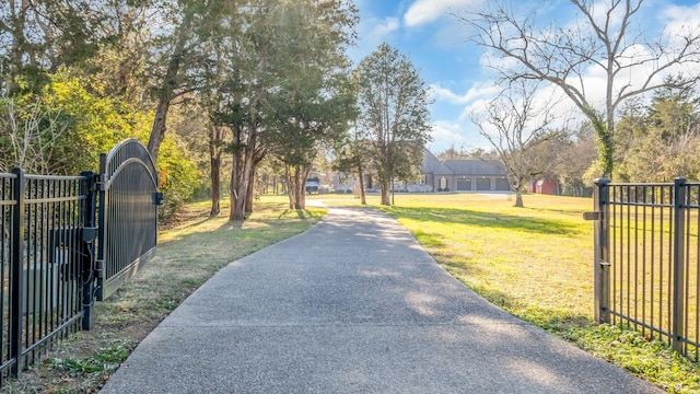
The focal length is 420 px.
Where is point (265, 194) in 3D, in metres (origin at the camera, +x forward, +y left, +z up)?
(59.47, 11.87, 0.38)

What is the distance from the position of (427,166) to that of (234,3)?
180ft

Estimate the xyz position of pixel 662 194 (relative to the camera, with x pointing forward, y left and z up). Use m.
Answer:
(3.56, -2.61, 0.02)

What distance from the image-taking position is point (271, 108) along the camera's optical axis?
15.2 meters

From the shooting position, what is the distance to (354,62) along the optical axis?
2909 cm

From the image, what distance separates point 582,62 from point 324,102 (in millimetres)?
12674

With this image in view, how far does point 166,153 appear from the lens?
16203 millimetres

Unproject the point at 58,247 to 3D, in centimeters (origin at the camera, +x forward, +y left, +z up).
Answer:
(371, 255, -44)

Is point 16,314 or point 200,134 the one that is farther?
point 200,134

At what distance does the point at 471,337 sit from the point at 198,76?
39.1 feet

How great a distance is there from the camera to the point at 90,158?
387 inches

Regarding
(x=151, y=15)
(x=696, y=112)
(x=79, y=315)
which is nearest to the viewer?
(x=79, y=315)

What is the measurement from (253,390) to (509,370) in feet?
6.10

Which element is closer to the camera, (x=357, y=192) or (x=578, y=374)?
(x=578, y=374)

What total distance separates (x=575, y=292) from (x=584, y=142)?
39.8m

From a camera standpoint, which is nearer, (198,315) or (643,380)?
(643,380)

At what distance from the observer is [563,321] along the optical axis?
4430 mm

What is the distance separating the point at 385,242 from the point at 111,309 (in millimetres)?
6774

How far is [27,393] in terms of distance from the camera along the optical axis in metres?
2.69

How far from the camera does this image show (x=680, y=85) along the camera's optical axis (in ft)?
60.9

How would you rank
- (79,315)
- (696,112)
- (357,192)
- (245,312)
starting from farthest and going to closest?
(357,192) > (696,112) > (245,312) > (79,315)

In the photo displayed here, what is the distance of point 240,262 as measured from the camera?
756 cm

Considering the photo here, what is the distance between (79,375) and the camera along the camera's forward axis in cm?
299
